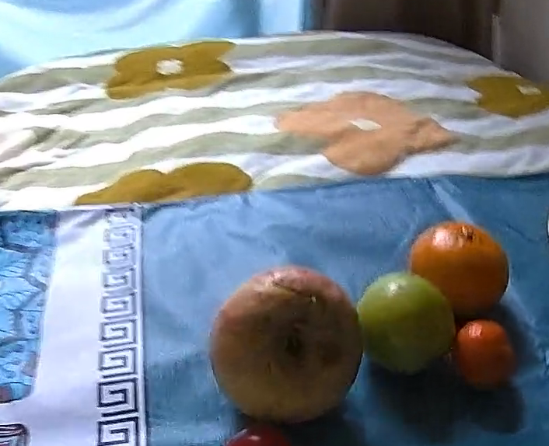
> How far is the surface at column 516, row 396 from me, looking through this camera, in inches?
Around 11.4 inches.
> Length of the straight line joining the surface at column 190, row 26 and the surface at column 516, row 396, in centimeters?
Around 152.6 centimeters.
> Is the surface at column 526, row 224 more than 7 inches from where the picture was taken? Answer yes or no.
Yes.
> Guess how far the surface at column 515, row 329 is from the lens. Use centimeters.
Around 33.0 centimeters.
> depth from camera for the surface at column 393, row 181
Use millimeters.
Around 474 millimeters.
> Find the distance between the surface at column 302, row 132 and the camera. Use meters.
Around 0.959 meters.
